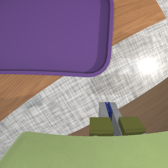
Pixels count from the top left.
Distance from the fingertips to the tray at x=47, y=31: 17.1 centimeters.
